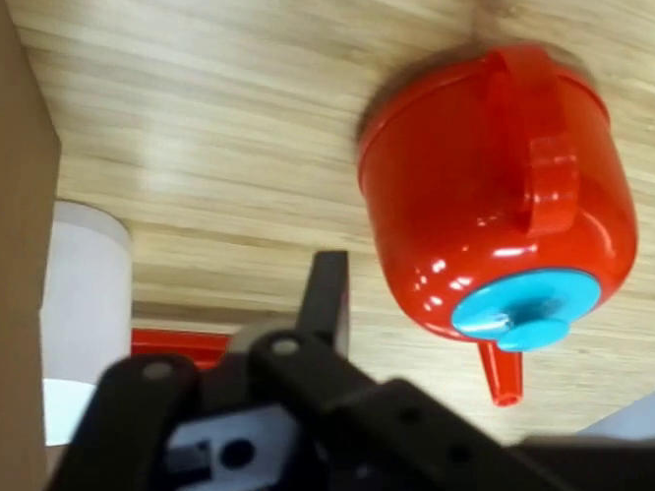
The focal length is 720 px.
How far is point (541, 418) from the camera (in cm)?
69.1
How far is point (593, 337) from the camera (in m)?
0.55
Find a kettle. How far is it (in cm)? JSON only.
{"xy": [498, 189], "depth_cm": 24.7}
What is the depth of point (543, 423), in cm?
70.5
